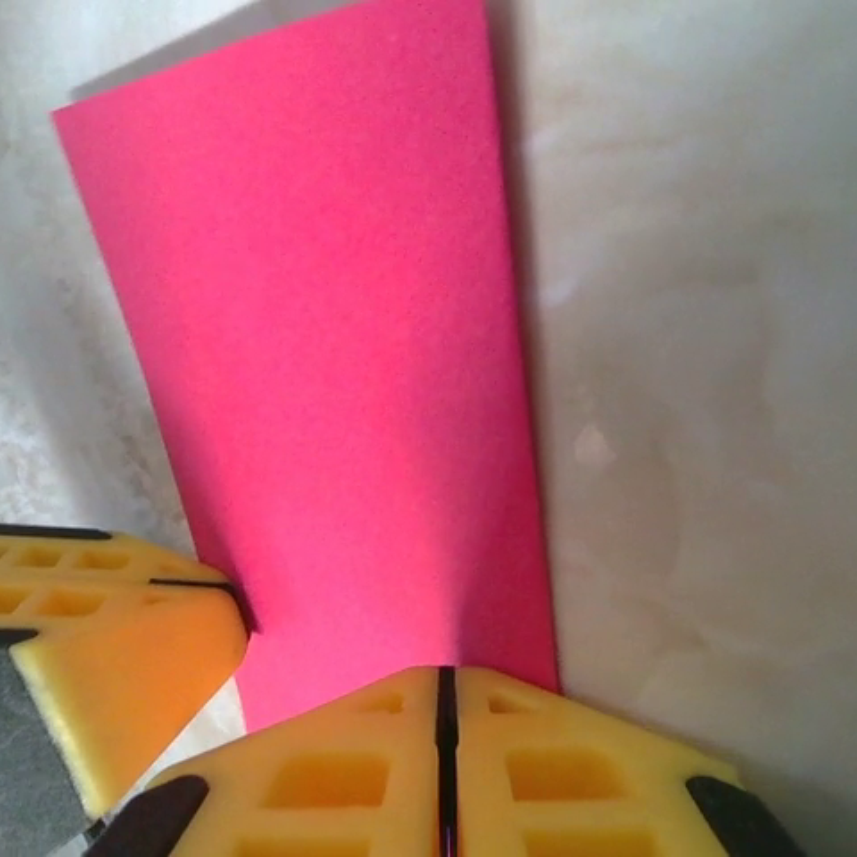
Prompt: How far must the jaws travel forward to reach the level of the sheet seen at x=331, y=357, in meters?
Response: 0.016

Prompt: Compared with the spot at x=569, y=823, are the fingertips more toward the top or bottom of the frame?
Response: top

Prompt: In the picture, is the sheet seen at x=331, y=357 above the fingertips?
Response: yes

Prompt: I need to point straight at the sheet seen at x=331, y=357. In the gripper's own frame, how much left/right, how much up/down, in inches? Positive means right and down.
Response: -0.6, -1.7

